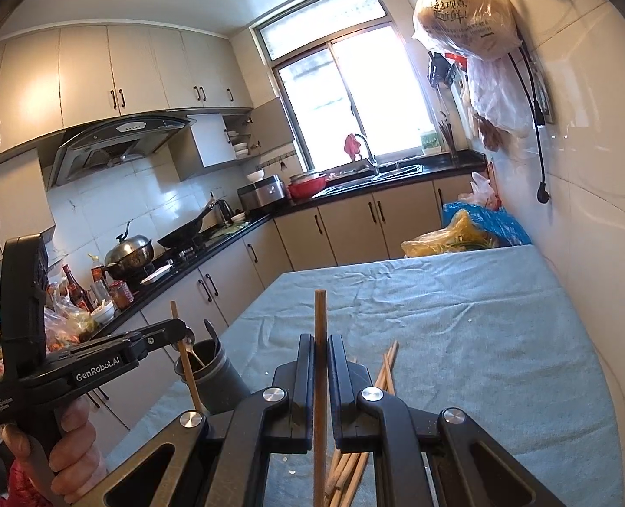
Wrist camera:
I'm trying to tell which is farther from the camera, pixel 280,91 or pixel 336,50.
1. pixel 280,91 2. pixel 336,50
1
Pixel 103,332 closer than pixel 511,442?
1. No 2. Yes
1
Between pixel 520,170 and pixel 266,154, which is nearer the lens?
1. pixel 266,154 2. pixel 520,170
2
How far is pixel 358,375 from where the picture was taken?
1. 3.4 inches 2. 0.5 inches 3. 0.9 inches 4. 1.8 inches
1
